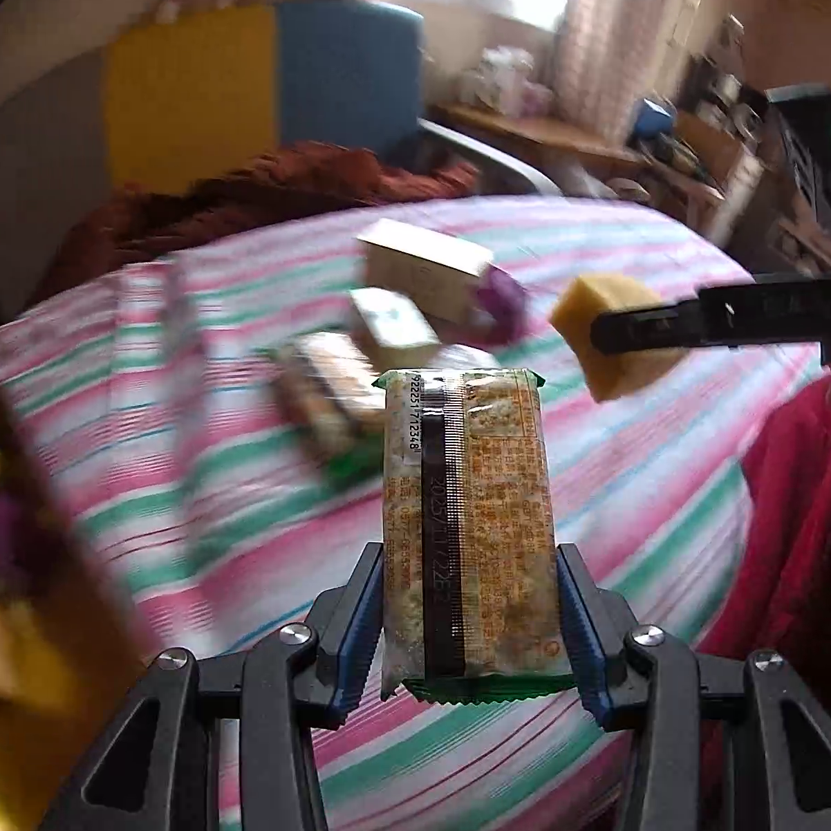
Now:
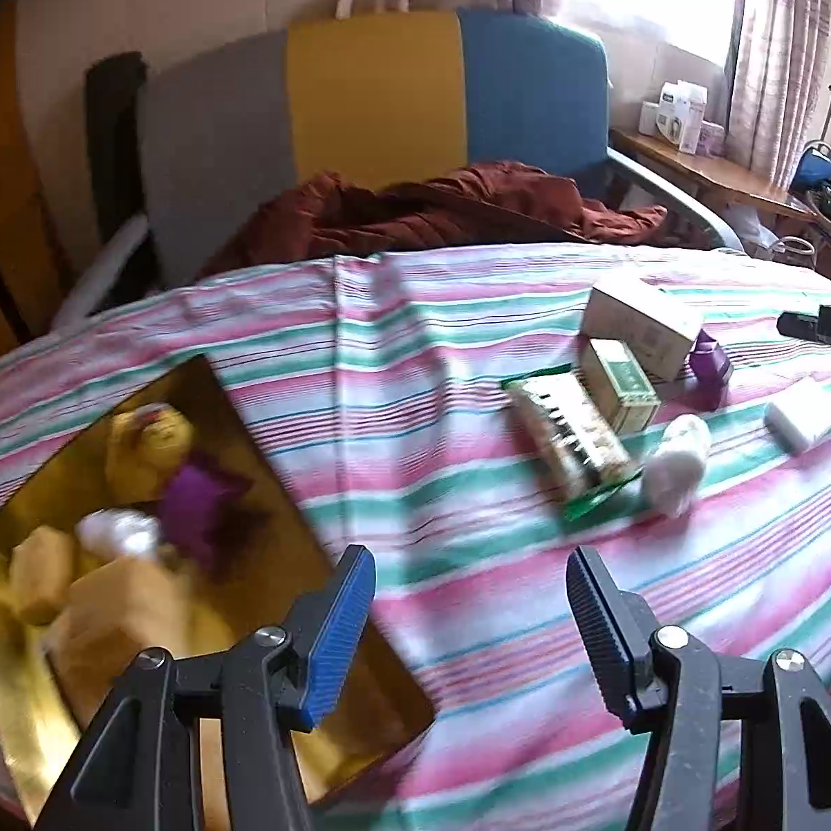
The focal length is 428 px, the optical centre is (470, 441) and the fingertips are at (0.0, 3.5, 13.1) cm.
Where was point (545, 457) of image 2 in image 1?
[307, 419]
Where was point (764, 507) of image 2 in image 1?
[578, 433]
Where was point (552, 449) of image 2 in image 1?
[309, 409]
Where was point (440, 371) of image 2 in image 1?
[205, 355]
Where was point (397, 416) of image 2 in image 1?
[171, 408]
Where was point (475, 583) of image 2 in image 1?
[252, 564]
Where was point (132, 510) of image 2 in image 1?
out of view
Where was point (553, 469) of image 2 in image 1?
[314, 429]
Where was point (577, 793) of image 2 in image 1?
[403, 789]
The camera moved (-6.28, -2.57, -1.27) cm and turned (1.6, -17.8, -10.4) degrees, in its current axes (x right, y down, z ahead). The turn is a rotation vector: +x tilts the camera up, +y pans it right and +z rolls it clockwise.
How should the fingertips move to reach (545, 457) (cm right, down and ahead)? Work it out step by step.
Match in image 1: (307, 419)
Lens distortion: too large to triangulate
Depth by eye ~ 27.1 cm
Right of the camera = (x - centre x) * depth / focal length = (545 - 470) * 27.1 / 428 = 4.7 cm
Down from the camera = (y - centre y) * depth / focal length = (457 - 441) * 27.1 / 428 = 1.0 cm
From the fingertips = (right, down, depth) - fingertips = (4.7, 1.0, 27.1) - (0.0, 3.5, 13.1) = (4.7, -2.5, 14.0) cm
Between the fingers? no
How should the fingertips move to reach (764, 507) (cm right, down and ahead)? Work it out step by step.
Match in image 1: (578, 433)
Lens distortion: too large to triangulate
Depth by eye ~ 25.9 cm
Right of the camera ~ 21.7 cm
Down from the camera ~ 4.9 cm
From the fingertips = (right, down, depth) - fingertips = (21.7, 4.9, 25.9) - (0.0, 3.5, 13.1) = (21.7, 1.4, 12.8) cm
Between the fingers? no
